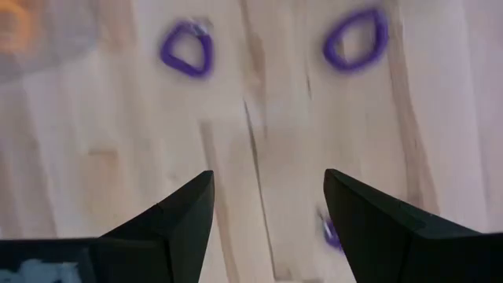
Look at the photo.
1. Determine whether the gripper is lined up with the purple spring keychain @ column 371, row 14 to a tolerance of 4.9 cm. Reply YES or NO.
NO
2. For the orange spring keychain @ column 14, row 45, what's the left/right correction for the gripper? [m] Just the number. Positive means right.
-0.249
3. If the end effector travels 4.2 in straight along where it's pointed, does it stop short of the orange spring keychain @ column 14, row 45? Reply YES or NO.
YES
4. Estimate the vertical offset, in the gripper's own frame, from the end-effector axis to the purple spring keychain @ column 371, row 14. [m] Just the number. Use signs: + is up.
0.078
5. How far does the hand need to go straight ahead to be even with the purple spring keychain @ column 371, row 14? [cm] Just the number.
12.3
